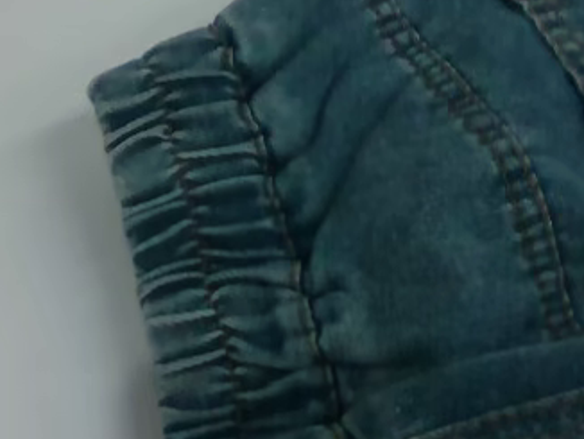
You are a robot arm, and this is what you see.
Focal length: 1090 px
In the comparison between the surface at (480, 226) and the surface at (210, 11), the closer to the camera is the surface at (480, 226).
The estimated distance from the surface at (572, 88) to the surface at (226, 17) is 9.2 centimetres.
The surface at (63, 325) lies at roughly 26.8 centimetres from the camera.
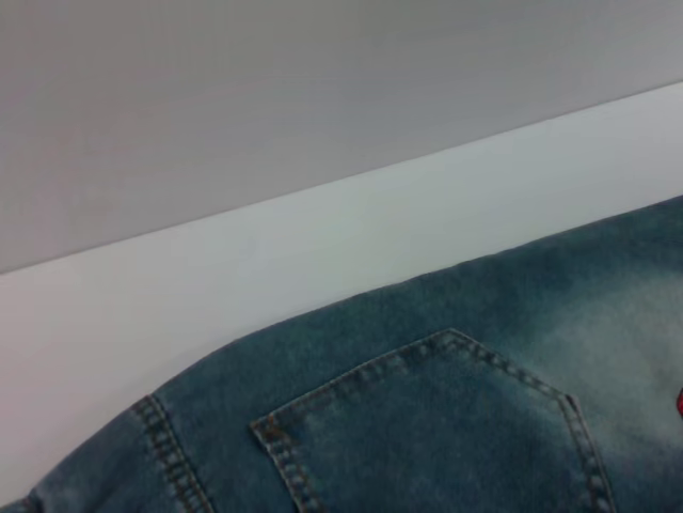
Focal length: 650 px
In the comparison between the surface at (428, 149) and the surface at (669, 451), the closer to the camera is the surface at (669, 451).
The estimated distance from the surface at (629, 183) to the surface at (172, 378) is 30.0 centimetres.
The surface at (267, 302) lies at roughly 33.4 centimetres from the camera.
